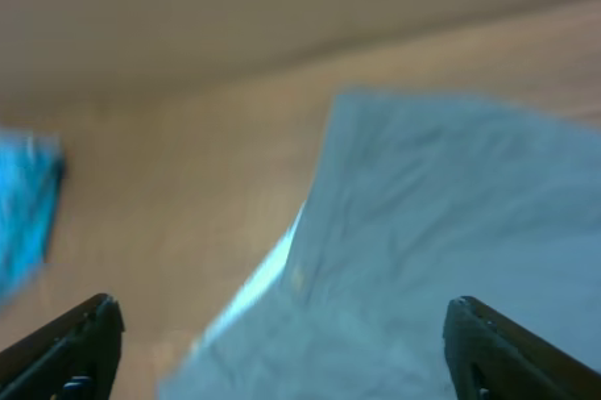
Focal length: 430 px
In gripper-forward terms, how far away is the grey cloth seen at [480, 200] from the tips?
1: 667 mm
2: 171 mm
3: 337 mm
3

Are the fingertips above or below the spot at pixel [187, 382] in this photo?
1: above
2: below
1

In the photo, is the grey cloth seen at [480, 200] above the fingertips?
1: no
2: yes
2

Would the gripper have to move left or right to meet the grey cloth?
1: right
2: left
1

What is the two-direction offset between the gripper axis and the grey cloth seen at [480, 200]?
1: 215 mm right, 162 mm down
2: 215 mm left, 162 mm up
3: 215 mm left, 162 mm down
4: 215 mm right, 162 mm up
1

